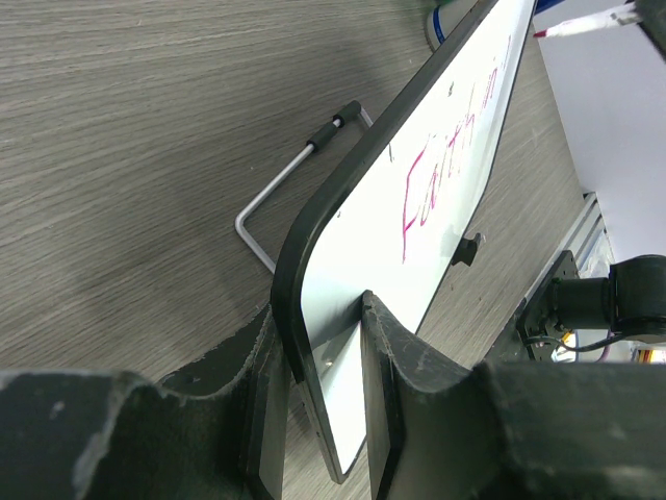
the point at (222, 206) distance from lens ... 0.235 meters.
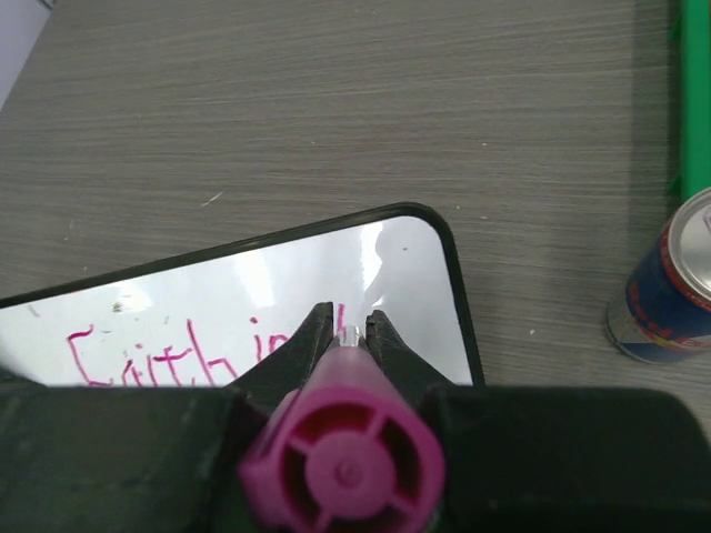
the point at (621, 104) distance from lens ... 0.316 meters.
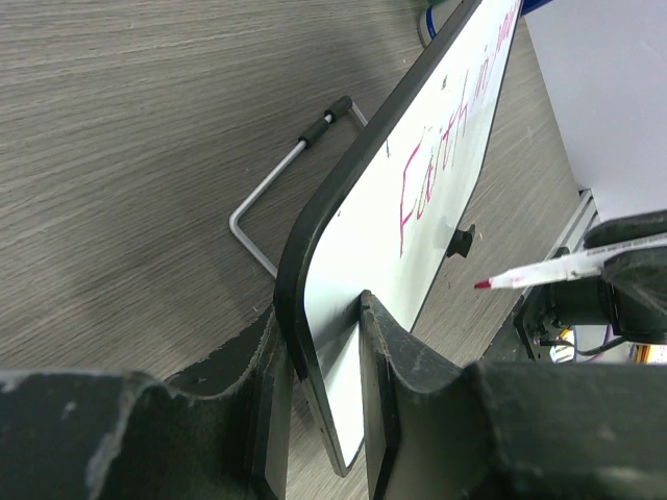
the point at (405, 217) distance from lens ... 0.167 meters.
